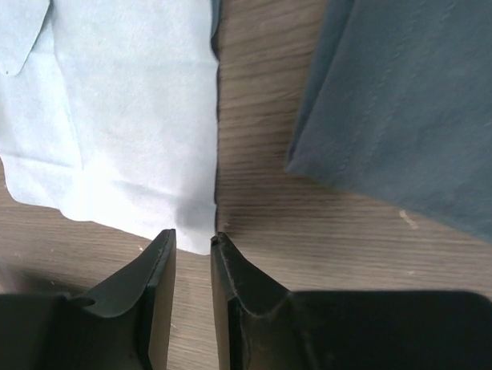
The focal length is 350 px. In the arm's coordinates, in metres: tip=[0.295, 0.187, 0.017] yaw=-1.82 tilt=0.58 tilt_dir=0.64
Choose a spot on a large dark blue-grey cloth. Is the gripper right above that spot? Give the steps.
Large dark blue-grey cloth: at (439, 112)
Spot straight below the gripper: (198, 230)
Error right in the image ~ 0.074 m
Error up in the image ~ 0.064 m
Image right, in the arm's axes = (cos(yaw), sin(yaw)) = (cos(-1.82), sin(-1.82)) = (-0.247, -0.969)
Image up, in the arm's axes = (-sin(yaw), cos(yaw)) = (0.969, -0.247)
Move = error right * image right + error up * image up = 0.074 * (-0.247, -0.969) + 0.064 * (0.969, -0.247) = (0.044, -0.088) m
Target = tip + move = (0.295, 0.187) + (0.044, -0.088) = (0.339, 0.099) m
Length of the move = sqrt(0.044**2 + (-0.088)**2) = 0.098 m
Lined up (within 0.02 m)? 0.098 >= 0.02, so no
